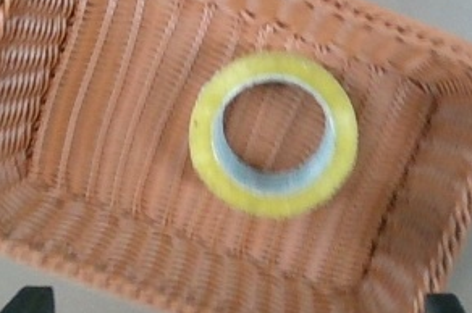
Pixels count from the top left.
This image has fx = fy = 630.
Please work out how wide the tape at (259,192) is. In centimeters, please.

approx. 11.2 centimeters

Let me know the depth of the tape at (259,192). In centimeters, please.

approx. 42.2 centimeters

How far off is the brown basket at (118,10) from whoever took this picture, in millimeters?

approx. 456 millimeters

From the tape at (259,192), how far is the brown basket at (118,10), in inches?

approx. 6.6 inches

